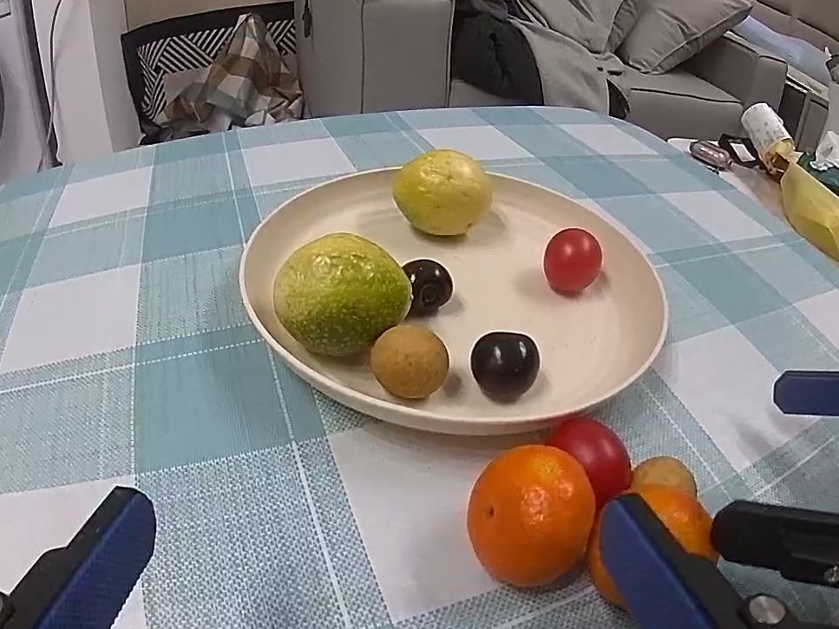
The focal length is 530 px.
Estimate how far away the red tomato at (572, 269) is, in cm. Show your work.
Actual size: about 3.5 cm
Edges: (572, 227), (572, 298)
Size in pixels = 298 - 227 = 71 px
Depth = focal length * actual size / size in pixels = 530 * 3.5 / 71 = 26.1 cm
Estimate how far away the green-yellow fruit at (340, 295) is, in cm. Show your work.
Actual size: about 4.6 cm
Edges: (294, 250), (380, 335)
Size in pixels = sqrt((380 - 294)^2 + (335 - 250)^2) = 121 px
Depth = focal length * actual size / size in pixels = 530 * 4.6 / 121 = 20.1 cm
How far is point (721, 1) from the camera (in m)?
1.077
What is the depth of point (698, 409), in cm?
20.4
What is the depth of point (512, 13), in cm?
103.5
